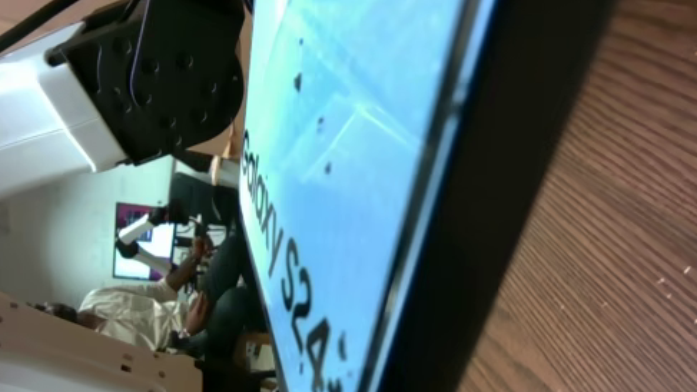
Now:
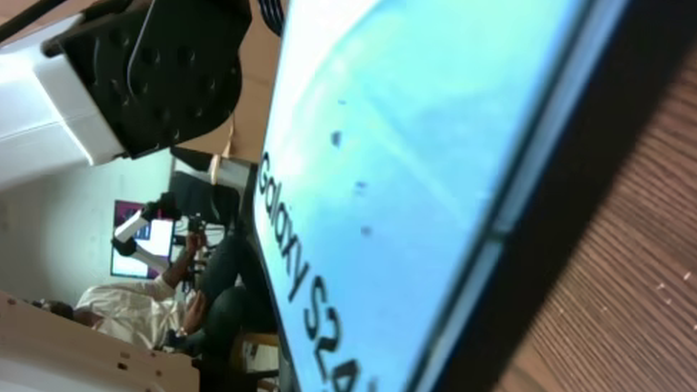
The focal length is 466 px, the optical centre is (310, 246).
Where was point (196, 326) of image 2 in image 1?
[199, 327]
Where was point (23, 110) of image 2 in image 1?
[26, 118]
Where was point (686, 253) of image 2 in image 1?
[686, 248]
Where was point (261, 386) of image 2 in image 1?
[263, 386]
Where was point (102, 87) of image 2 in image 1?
[105, 96]
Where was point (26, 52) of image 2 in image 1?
[30, 61]
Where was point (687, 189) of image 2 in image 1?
[686, 183]
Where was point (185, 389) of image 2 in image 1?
[188, 390]
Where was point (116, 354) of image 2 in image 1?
[119, 355]
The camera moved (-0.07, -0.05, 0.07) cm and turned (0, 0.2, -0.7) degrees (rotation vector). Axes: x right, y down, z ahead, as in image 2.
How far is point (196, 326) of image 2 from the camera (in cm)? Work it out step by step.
In image 1: (199, 327)
Lens distortion: small
Corrected for the turn = (199, 327) rotated by (0, -0.2, 0.7) degrees = (196, 326)
Parallax in x = 196 - 196 = 0 px, too small to triangulate
Depth: about 216.0 cm
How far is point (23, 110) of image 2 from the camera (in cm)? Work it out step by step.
In image 1: (26, 118)
Lens distortion: small
Corrected for the turn = (26, 118) rotated by (0, -0.2, 0.7) degrees = (25, 114)
Parallax in y = 114 - 110 = 4 px, too small to triangulate
Depth: about 20.1 cm
